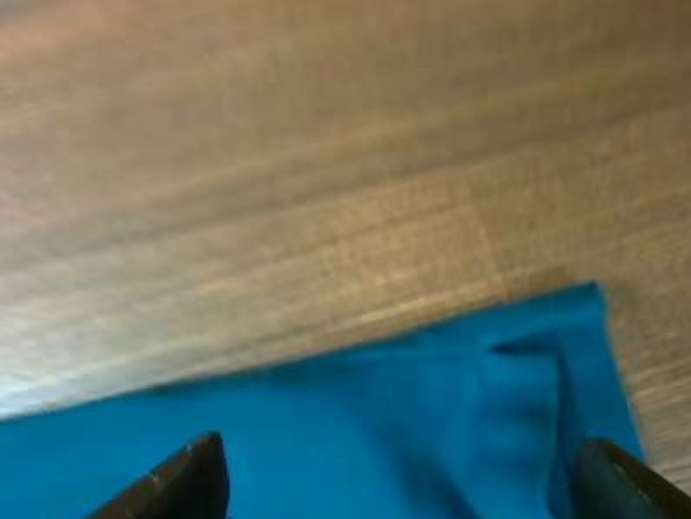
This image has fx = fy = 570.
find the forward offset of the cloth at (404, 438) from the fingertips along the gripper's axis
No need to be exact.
8 centimetres
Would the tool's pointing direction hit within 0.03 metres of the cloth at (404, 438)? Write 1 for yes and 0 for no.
0
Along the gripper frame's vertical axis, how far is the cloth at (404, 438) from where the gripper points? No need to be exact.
6 centimetres down
